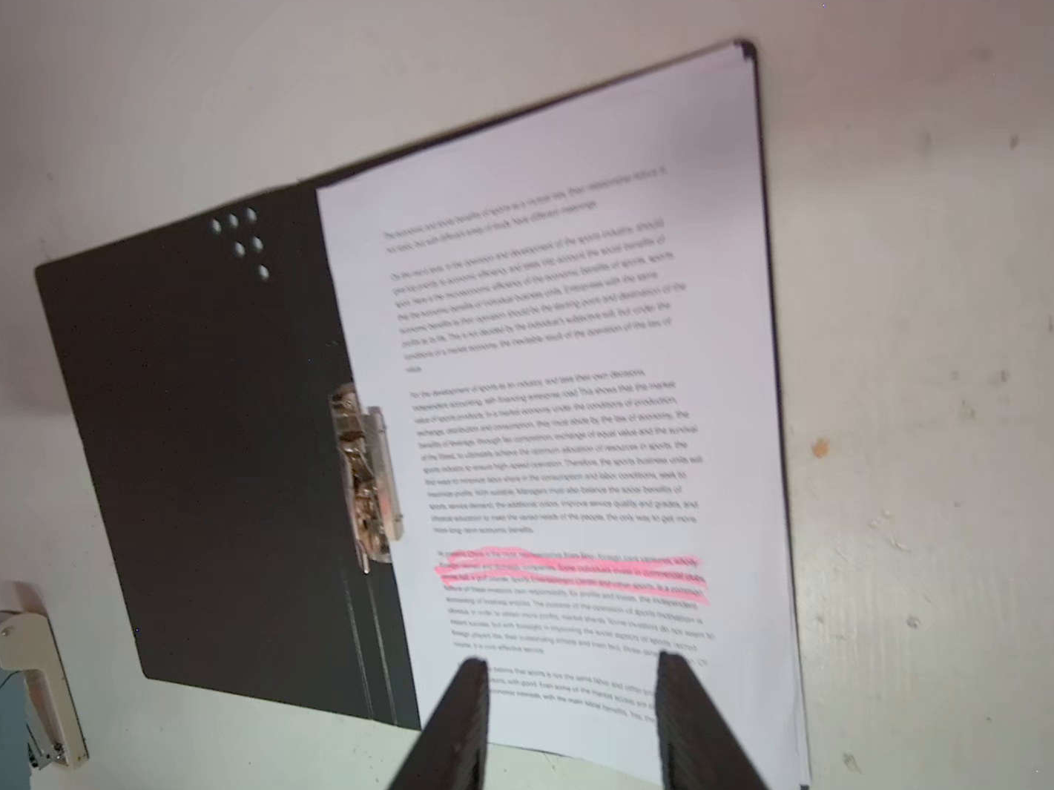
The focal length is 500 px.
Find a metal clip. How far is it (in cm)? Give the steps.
Pixel: (367, 475)
Edges: (350, 384), (384, 562)
Size in the image = √((384 - 350)² + (562 - 384)²) = 181 px
Real size ≈ 10.0 cm
Depth = focal length × real size / size in the image = 500 × 10.0 / 181 = 27.6 cm
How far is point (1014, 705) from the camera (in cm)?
20.0
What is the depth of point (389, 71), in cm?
24.1
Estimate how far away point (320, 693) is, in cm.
33.7
